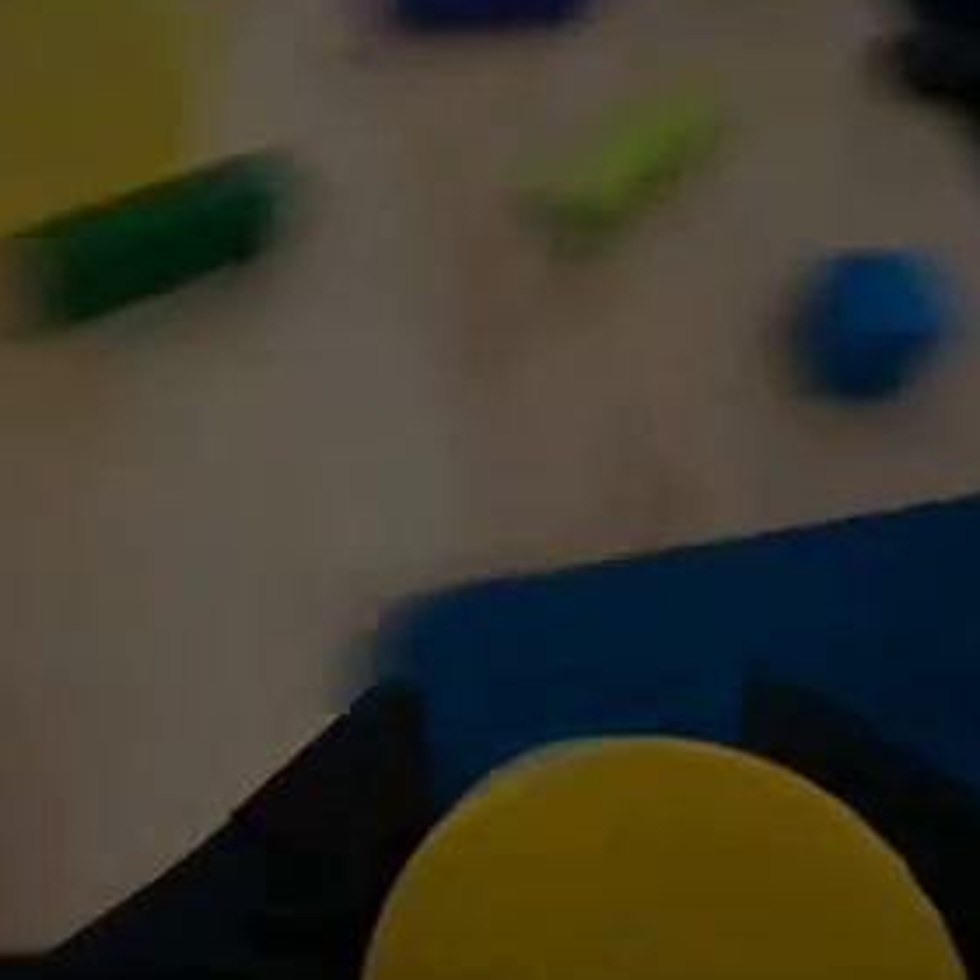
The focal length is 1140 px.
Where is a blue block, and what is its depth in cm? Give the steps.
Position in the image: (876, 309)
Edge pixels: (799, 325), (950, 325)
Span in the image = 950 - 799 = 151 px
True span ≈ 4.0 cm
Depth = focal length · true span / span in the image = 1140 · 4.0 / 151 = 30.2 cm
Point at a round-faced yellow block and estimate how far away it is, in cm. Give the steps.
Position in the image: (666, 974)
Edge pixels: (372, 950), (953, 950)
Span in the image = 953 - 372 = 581 px
True span ≈ 3.1 cm
Depth = focal length · true span / span in the image = 1140 · 3.1 / 581 = 6.1 cm
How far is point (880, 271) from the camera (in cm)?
30.9
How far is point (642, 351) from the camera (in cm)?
32.1
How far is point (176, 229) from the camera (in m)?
0.296
